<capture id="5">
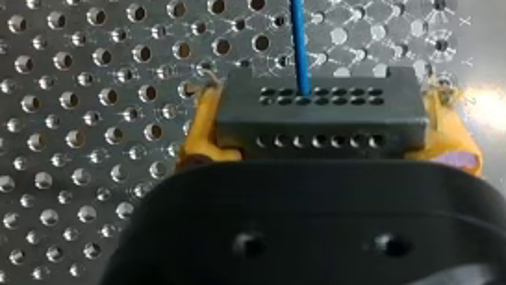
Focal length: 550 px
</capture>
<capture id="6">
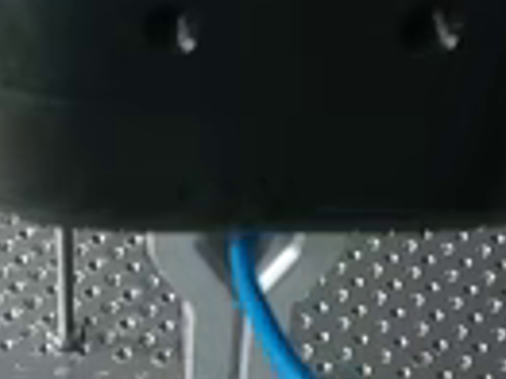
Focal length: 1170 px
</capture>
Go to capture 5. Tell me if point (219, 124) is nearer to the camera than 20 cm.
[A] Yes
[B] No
A
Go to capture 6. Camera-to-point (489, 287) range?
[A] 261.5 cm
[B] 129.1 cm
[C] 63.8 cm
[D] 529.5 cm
C
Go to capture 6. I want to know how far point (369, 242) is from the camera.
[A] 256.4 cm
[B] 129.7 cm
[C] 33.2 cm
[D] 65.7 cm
D
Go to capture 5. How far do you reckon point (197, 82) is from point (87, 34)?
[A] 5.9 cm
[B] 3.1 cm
A
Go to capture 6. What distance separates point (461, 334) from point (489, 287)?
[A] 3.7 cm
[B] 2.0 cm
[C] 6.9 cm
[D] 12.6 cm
A
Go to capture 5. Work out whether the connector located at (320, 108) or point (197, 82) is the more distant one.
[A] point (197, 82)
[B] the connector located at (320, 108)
A
